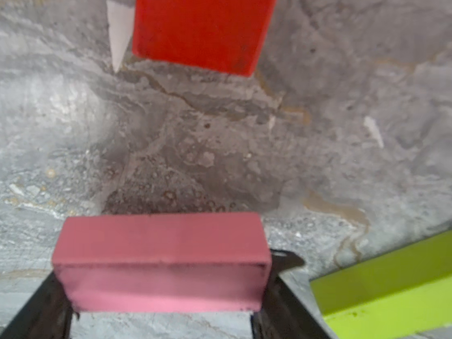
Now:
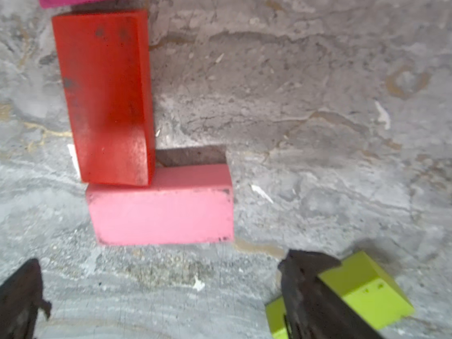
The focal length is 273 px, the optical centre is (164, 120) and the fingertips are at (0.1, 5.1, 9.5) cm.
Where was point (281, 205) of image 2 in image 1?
[392, 153]
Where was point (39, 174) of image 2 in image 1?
[48, 48]
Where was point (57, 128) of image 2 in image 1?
out of view
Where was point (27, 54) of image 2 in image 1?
out of view
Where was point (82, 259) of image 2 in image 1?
[88, 195]
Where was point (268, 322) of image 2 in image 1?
[314, 300]
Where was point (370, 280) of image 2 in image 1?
out of view
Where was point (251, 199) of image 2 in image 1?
[356, 139]
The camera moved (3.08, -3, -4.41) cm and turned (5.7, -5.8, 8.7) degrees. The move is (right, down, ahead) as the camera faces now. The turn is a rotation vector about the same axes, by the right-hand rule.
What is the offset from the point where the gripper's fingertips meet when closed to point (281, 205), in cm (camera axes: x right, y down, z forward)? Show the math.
Same point in image 1: (392, 153)
Lens distortion: small
Corrected for the turn = (392, 153) rotated by (-5.7, 5.8, -8.7) degrees = (451, 144)
Shift in x = 451 − 281 = 170 px
Pixels from centre = 451 − 164 = 287 px
Depth = (focal length × move right − pixels from centre × move ahead) ÷ shift = (273 × 3.08 − 287 × (-4.41)) ÷ 170 = (840.84 − (-1265.67)) ÷ 170 = 2106.51 ÷ 170 = 12.4 cm
Right of the camera ≈ 5.4 cm
Down from the camera ≈ 3.6 cm
From the fingertips = (right, down, depth) − fingertips = (5.4, 3.6, 12.4) − (0.1, 5.1, 9.5) = (5.3, -1.5, 2.9) cm
Would the fingertips close on that exact spot? no
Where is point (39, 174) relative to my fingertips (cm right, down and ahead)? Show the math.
Same point in image 1: (48, 48)
Lens distortion: small, but non-square pixels can throw off triangulation
Estimated depth ≈ 12.6 cm
Right of the camera ≈ -5.7 cm
Down from the camera ≈ 2.3 cm
From the fingertips = (right, down, depth) − fingertips = (-5.7, 2.3, 12.6) − (0.1, 5.1, 9.5) = (-5.8, -2.8, 3.1) cm
Would the fingertips close on that exact spot? no
